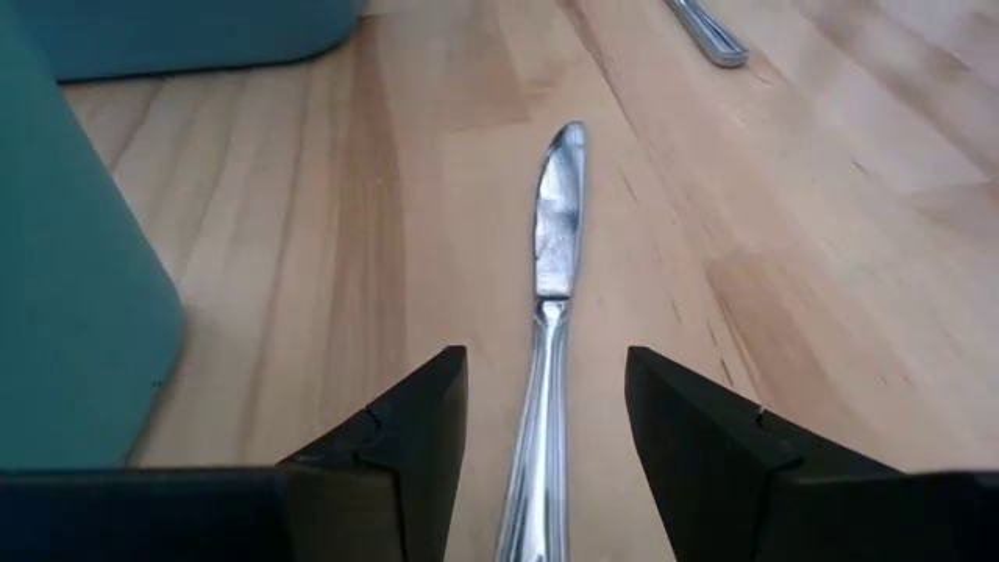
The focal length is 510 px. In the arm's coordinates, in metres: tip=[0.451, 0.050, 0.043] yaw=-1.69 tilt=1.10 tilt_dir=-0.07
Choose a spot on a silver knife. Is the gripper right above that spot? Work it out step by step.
Silver knife: pixel (536, 529)
Going straight down, the gripper lands at: (553, 454)
Gap right in the image ≈ -0.005 m
Gap up in the image ≈ -0.020 m
Image right, in the arm's axes = (cos(yaw), sin(yaw)) = (cos(-1.69), sin(-1.69)) = (-0.119, -0.993)
Image up, in the arm's axes = (-sin(yaw), cos(yaw)) = (0.993, -0.119)
Move = gap right × image right + gap up × image up = -0.005 × (-0.119, -0.993) + (-0.020) × (0.993, -0.119) = (-0.019, 0.007) m
Goal = tip + move = (0.451, 0.050) + (-0.019, 0.007) = (0.432, 0.057) m
Length of the move = √((-0.019)² + 0.007²) = 0.02025 m
Lined up (within 0.02 m)? 0.02025 ≥ 0.02, so no
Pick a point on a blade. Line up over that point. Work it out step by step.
Blade: pixel (564, 174)
Going straight down, the gripper lands at: (553, 454)
Gap right in the image ≈ 0.013 m
Gap up in the image ≈ 0.120 m
Image right, in the arm's axes = (cos(yaw), sin(yaw)) = (cos(-1.69), sin(-1.69)) = (-0.119, -0.993)
Image up, in the arm's axes = (-sin(yaw), cos(yaw)) = (0.993, -0.119)
Move = gap right × image right + gap up × image up = 0.013 × (-0.119, -0.993) + 0.120 × (0.993, -0.119) = (0.118, -0.027) m
Goal = tip + move = (0.451, 0.050) + (0.118, -0.027) = (0.569, 0.023) m
Length of the move = √(0.118² + (-0.027)²) = 0.121 m
Lined up already (within 0.02 m)? 0.121 ≥ 0.02, so no
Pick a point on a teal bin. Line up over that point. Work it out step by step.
Teal bin: pixel (91, 322)
Going straight down, the gripper lands at: (553, 454)
Gap right in the image ≈ -0.115 m
Gap up in the image ≈ 0.019 m
Image right, in the arm's axes = (cos(yaw), sin(yaw)) = (cos(-1.69), sin(-1.69)) = (-0.119, -0.993)
Image up, in the arm's axes = (-sin(yaw), cos(yaw)) = (0.993, -0.119)
Move = gap right × image right + gap up × image up = -0.115 × (-0.119, -0.993) + 0.019 × (0.993, -0.119) = (0.033, 0.112) m
Goal = tip + move = (0.451, 0.050) + (0.033, 0.112) = (0.484, 0.162) m
Length of the move = √(0.033² + 0.112²) = 0.117 m
Lined up already (within 0.02 m)? 0.117 ≥ 0.02, so no
